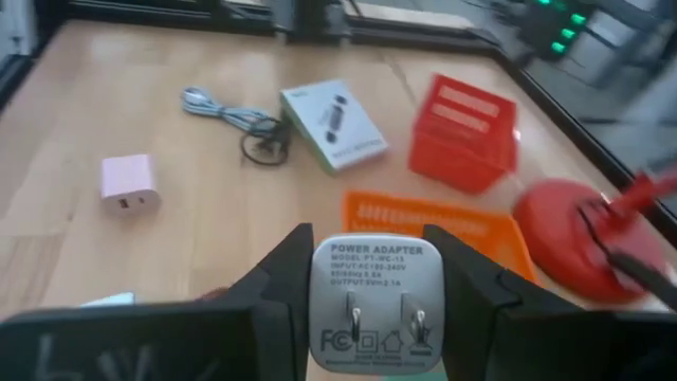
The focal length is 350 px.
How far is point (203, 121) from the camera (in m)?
0.393
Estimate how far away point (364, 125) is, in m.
0.409
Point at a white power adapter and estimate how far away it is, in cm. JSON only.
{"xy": [369, 307], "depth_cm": 7.8}
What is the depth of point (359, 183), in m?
0.377
